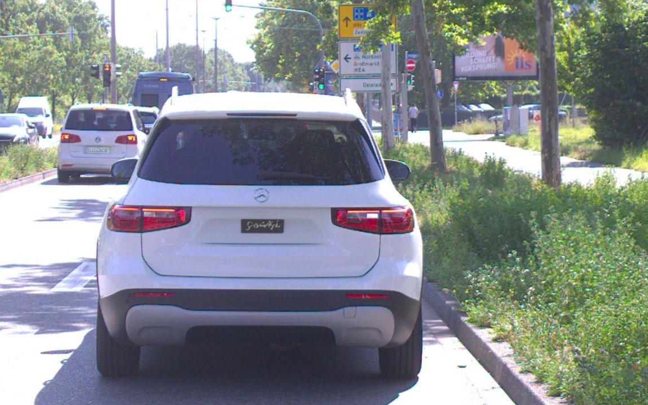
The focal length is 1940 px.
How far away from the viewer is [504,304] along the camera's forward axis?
42.7 ft

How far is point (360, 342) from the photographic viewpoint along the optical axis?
33.6 ft

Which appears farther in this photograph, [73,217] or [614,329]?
[73,217]

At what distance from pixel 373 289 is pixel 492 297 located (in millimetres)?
3379

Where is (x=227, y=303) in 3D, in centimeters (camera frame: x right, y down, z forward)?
(-50, 52, 1015)

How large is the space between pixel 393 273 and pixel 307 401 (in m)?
0.82

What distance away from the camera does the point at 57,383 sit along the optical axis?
10988 millimetres

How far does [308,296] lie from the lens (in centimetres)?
1017

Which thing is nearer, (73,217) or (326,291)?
(326,291)

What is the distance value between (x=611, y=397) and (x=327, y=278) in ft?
6.34

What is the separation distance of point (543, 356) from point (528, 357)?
253 millimetres

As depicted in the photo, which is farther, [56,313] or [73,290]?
[73,290]

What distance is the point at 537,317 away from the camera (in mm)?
12048

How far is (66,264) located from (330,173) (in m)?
9.34

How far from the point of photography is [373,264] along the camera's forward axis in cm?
1026

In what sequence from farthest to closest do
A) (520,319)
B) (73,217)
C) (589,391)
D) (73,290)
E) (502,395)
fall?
(73,217) > (73,290) > (520,319) > (502,395) > (589,391)

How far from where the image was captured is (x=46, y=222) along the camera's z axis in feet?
84.5

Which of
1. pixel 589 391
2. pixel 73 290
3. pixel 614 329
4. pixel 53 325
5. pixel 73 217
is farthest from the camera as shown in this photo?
pixel 73 217

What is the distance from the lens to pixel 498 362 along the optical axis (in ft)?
38.4

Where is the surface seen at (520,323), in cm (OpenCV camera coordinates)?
(113, 69, 1127)

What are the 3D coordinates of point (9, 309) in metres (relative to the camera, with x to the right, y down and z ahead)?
(-2.42, 0.82, 14.97)

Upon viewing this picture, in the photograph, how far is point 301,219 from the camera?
1024cm

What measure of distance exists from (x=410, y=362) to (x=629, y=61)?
44789 millimetres
